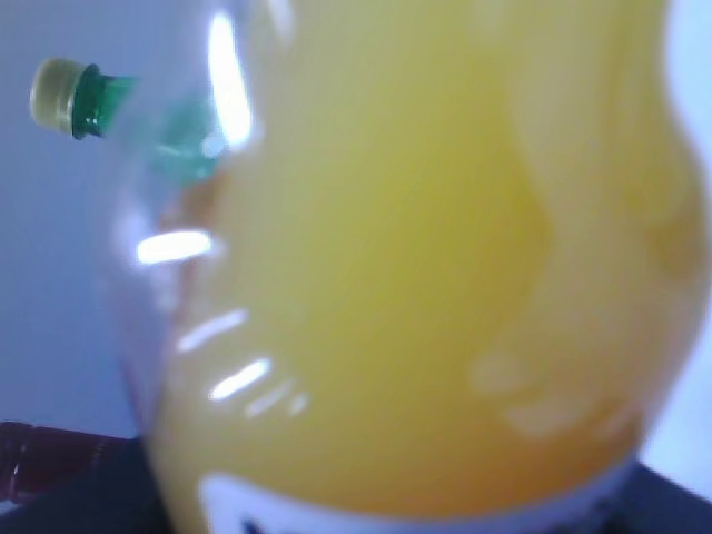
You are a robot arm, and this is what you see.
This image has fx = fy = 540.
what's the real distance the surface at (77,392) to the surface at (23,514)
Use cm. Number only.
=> 23
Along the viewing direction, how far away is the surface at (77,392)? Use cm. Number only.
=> 27
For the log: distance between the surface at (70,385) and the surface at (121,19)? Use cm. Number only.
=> 18
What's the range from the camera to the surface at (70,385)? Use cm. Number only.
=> 27
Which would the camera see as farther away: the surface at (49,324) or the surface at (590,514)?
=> surface at (49,324)
